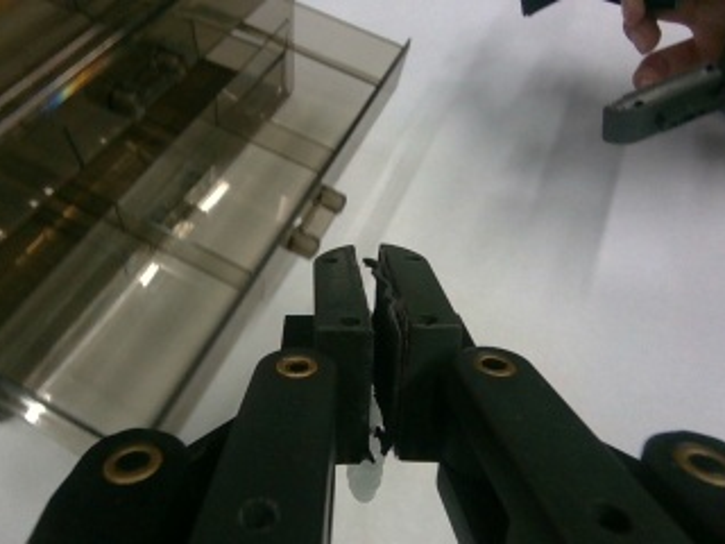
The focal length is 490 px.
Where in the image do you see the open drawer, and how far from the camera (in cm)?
(180,227), 24.5 cm

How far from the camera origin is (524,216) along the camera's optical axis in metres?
0.28

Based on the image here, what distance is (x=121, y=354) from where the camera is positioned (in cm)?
20.7

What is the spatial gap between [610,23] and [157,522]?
0.47 m

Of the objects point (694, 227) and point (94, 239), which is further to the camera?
point (694, 227)

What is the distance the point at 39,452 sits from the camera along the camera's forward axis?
18.1 centimetres

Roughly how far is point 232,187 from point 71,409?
0.443 ft

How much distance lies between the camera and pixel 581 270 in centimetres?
26.7

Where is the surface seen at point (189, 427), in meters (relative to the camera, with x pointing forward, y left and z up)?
(0.196, 0.071, -0.064)

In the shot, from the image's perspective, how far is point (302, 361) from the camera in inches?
2.94

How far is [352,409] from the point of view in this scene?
0.08 m

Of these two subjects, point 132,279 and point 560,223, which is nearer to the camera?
point 132,279

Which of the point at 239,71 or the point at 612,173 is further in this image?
the point at 612,173

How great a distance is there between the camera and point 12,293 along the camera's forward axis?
163 millimetres

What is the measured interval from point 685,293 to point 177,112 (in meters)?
0.27

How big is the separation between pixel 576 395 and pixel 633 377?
0.03m

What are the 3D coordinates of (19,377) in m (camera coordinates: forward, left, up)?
(0.183, 0.136, -0.042)

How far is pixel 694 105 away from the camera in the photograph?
0.699 ft
